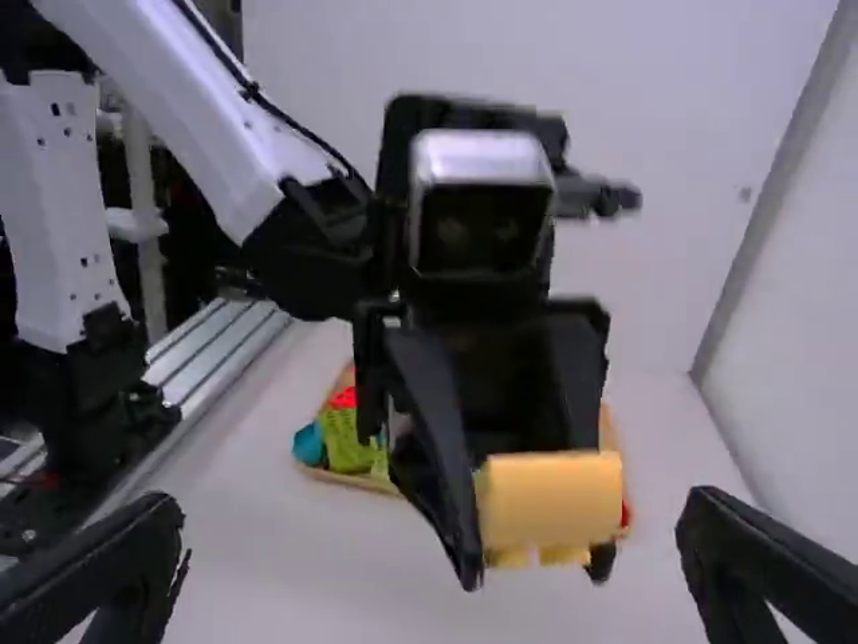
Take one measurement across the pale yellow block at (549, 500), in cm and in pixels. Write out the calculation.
Real size ≈ 2.1 cm
Opposite edges: (549, 452), (549, 546)
Size in the image = 546 - 452 = 94 px
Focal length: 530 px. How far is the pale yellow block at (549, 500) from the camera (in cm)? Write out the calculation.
Distance from the camera = focal length × real size / size in the image = 530 × 2.1 / 94 = 11.8 cm
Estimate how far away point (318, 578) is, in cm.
47.0
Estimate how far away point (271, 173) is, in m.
0.27
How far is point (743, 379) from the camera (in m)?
0.76
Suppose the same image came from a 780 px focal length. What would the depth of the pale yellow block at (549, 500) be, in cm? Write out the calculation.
Distance from the camera = focal length × real size / size in the image = 780 × 2.1 / 94 = 17.4 cm
